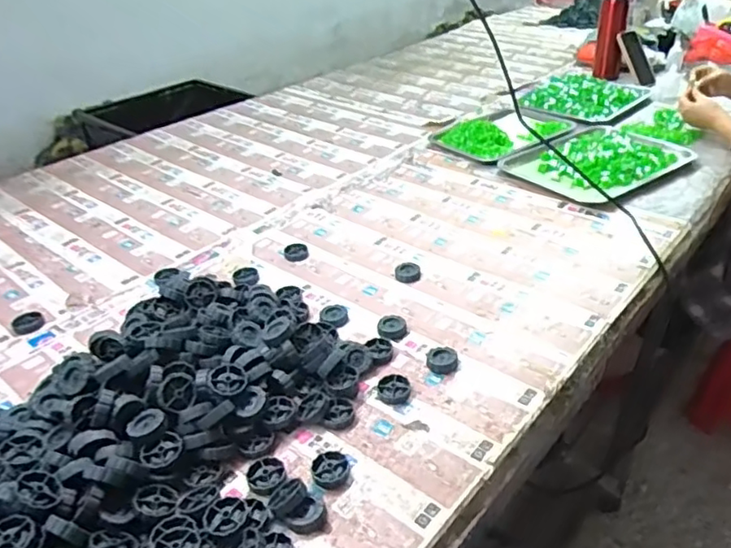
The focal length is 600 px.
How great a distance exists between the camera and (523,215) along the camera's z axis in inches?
42.17

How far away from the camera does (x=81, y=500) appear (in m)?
0.577

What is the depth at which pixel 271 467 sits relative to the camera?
0.634 meters

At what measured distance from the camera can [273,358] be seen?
2.381 ft

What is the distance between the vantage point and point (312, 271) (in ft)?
3.211

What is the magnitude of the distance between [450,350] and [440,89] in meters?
1.198

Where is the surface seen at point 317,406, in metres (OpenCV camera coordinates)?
(-0.055, 0.153, 0.699)

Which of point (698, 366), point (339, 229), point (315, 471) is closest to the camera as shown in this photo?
point (315, 471)

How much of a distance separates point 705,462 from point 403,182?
102.3 cm

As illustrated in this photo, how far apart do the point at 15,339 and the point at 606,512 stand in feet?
4.093

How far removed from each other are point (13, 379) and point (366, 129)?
3.309ft

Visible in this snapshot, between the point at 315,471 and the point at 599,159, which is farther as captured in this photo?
the point at 599,159

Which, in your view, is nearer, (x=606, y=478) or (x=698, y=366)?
(x=606, y=478)

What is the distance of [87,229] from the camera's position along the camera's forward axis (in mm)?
1205

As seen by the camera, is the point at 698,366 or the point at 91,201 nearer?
the point at 91,201

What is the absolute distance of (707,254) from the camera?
129.6cm

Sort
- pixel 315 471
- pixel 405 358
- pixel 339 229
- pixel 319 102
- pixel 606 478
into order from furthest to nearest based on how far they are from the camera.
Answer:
pixel 319 102
pixel 606 478
pixel 339 229
pixel 405 358
pixel 315 471

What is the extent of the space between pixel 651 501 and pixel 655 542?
10.9 cm

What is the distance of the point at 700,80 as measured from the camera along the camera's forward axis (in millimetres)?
1303

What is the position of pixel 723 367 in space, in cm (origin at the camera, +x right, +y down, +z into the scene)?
(90.8, 23.9, 146.4)

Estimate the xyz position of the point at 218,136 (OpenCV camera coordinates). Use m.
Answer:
(-0.382, -0.360, 1.602)

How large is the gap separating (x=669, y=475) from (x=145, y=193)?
1.400 meters

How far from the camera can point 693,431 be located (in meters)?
1.514
